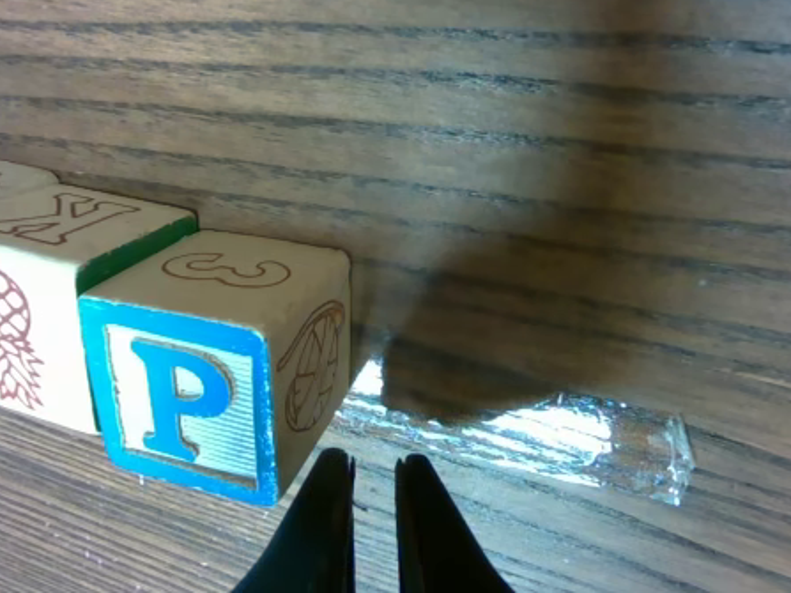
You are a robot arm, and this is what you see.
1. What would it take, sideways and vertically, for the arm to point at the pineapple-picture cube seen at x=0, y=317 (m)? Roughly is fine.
left: 0.06 / up: 0.03
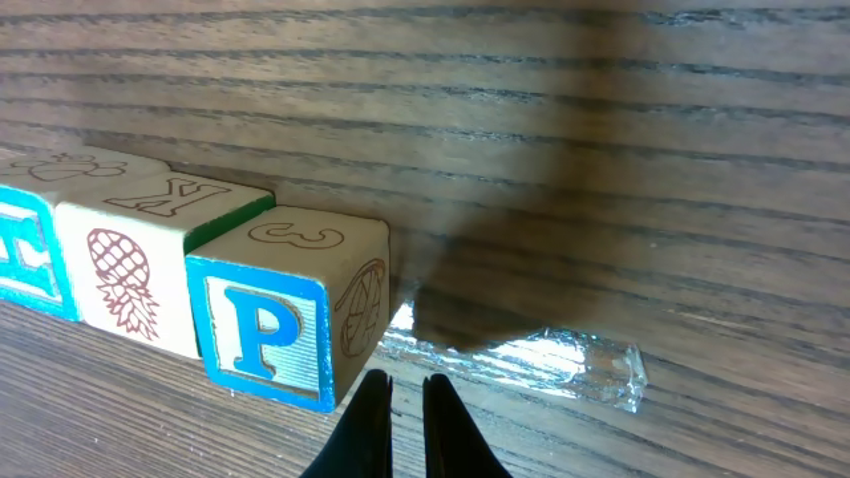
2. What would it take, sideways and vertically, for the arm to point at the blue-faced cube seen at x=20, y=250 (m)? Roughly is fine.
left: 0.09 / up: 0.03
